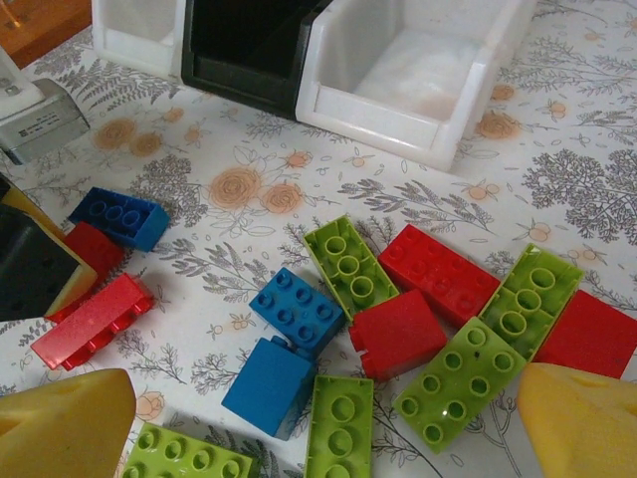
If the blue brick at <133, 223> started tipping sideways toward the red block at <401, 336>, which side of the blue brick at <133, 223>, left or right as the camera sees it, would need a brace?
right
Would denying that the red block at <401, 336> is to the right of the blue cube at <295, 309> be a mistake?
yes
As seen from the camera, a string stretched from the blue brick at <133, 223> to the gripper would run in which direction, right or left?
right
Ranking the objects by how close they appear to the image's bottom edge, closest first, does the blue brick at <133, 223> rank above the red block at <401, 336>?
no
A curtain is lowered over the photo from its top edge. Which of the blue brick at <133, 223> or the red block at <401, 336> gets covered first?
the blue brick
